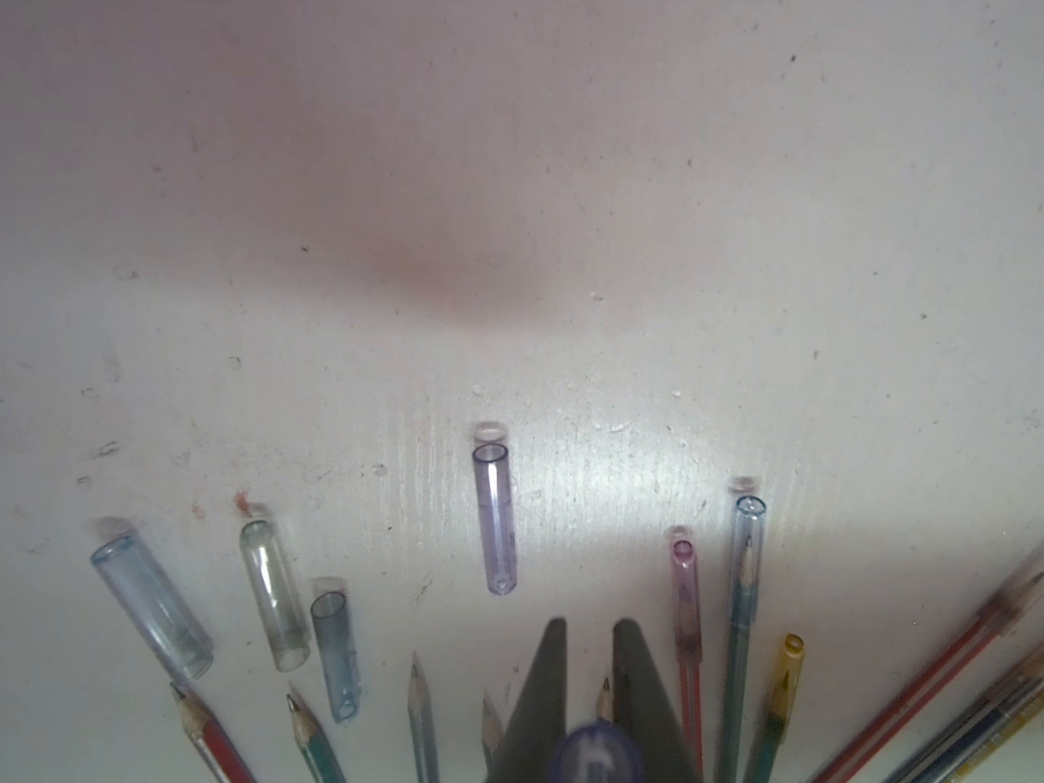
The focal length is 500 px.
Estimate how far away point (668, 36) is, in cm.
12.0
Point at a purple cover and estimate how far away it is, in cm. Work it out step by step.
Pixel: (599, 770)
Edges: (552, 769), (644, 769)
Apparent size = 644 - 552 = 92 px
True size: about 1.1 cm
Depth = focal length * true size / apparent size = 500 * 1.1 / 92 = 6.0 cm
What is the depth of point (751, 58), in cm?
12.4
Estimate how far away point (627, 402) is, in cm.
15.1
